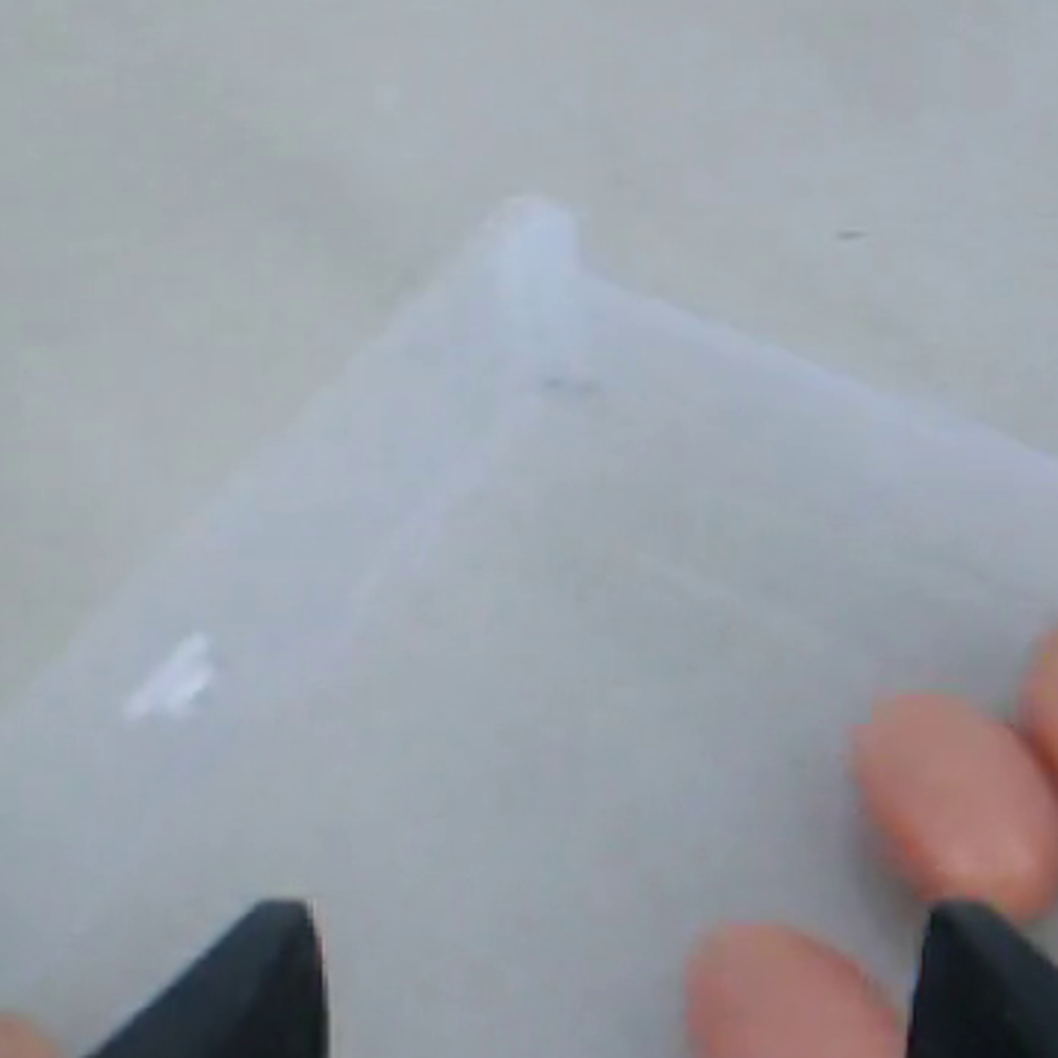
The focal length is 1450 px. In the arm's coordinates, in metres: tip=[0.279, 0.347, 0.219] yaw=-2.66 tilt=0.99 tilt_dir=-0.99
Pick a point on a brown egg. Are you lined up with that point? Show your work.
Brown egg: at (796, 1044)
Going straight down, the gripper lands: below the image
Offset right in the image: about 0.011 m
Offset up in the image: about 0.058 m
Image right, in the arm's axes = (cos(yaw), sin(yaw)) = (cos(-2.66), sin(-2.66)) = (-0.886, -0.463)
Image up, in the arm's axes = (-sin(yaw), cos(yaw)) = (0.463, -0.886)
Move = offset right * image right + offset up * image up = 0.011 * (-0.886, -0.463) + 0.058 * (0.463, -0.886) = (0.017, -0.056) m
Target = tip + move = (0.279, 0.347) + (0.017, -0.056) = (0.296, 0.291) m
Length of the move = sqrt(0.017^2 + (-0.056)^2) = 0.059 m
Lined up (within 0.02 m)? 0.059 >= 0.02, so no
